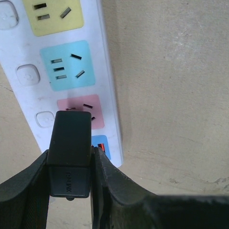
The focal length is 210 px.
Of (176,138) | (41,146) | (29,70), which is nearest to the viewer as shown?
(29,70)

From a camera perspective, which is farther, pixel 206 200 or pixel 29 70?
pixel 29 70

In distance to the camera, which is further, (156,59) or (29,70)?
(156,59)

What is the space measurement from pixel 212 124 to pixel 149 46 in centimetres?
10.9

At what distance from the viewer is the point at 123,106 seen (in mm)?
202

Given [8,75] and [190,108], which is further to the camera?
[190,108]

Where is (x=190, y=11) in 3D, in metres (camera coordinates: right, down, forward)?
(0.055, -0.075, 0.157)

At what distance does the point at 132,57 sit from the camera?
174 mm

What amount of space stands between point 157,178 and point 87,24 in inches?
8.42

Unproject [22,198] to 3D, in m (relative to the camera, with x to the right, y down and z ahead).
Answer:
(-0.031, 0.029, 0.066)

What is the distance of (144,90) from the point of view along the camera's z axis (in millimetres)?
194

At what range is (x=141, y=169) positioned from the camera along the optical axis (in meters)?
0.260

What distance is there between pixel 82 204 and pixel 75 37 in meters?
0.253

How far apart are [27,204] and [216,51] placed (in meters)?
0.176

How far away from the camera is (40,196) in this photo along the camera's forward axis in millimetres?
94

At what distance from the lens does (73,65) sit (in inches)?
5.63

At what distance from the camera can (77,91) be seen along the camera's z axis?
15.5cm

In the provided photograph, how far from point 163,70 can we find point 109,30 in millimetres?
58

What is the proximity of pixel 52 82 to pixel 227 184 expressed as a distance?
10.29 inches

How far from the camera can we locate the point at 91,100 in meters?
0.161

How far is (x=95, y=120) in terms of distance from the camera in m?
0.173

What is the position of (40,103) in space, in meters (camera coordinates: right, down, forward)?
(-0.060, -0.009, 0.159)

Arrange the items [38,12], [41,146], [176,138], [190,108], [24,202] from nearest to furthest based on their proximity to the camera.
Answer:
1. [24,202]
2. [38,12]
3. [41,146]
4. [190,108]
5. [176,138]
